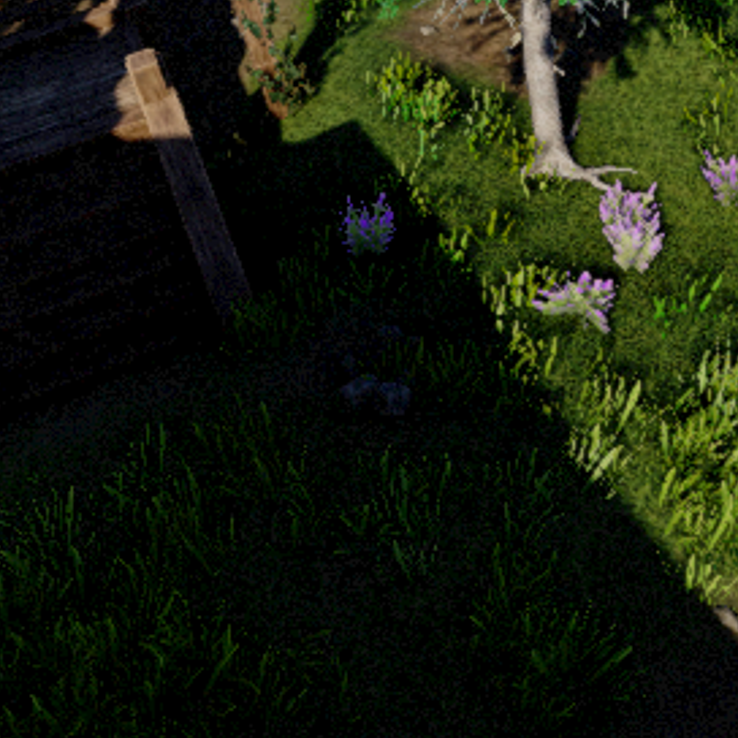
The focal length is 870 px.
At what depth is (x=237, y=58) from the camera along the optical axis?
476 inches

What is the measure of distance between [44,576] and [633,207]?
6306 millimetres

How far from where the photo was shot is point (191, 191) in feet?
27.6

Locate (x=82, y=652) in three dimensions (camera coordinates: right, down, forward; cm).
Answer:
(-171, 165, 544)

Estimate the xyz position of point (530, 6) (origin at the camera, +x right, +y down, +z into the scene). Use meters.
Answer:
(1.63, -3.67, 8.35)

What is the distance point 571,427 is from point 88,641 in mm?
3788

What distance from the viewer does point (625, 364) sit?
24.5 feet

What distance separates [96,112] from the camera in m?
9.21

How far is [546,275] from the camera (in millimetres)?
8434

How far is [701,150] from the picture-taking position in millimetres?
9486

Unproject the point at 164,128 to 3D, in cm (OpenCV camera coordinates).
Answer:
(-206, -246, 854)

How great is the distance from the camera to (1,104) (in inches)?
383

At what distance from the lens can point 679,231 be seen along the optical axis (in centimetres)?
893

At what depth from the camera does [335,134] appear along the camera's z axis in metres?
9.93

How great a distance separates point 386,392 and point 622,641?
2425 millimetres
